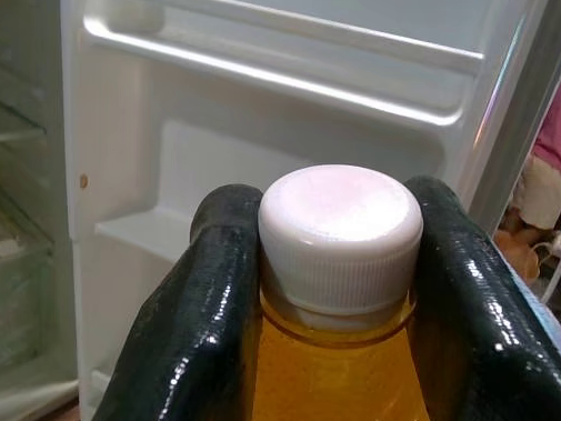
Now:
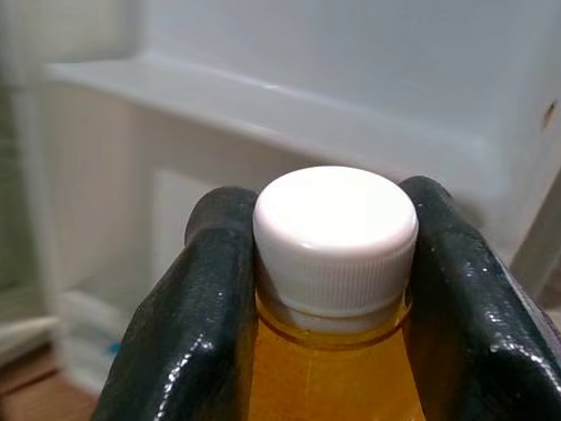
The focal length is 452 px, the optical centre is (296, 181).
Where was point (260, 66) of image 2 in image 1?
hidden
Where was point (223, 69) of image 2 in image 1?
hidden
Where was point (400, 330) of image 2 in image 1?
on the gripper
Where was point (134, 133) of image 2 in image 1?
[145, 260]
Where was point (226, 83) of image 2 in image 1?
hidden
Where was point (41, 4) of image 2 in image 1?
[90, 194]
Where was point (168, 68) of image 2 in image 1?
[171, 226]
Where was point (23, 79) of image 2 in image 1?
[75, 240]
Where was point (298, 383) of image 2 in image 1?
moved
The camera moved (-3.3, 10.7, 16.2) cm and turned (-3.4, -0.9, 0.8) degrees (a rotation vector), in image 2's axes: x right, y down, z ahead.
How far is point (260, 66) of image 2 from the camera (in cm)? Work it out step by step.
Same point in image 1: hidden, so can't triangulate
Depth ≈ 32.5 cm
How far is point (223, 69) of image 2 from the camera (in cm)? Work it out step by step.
Same point in image 1: hidden, so can't triangulate
Depth ≈ 33.5 cm
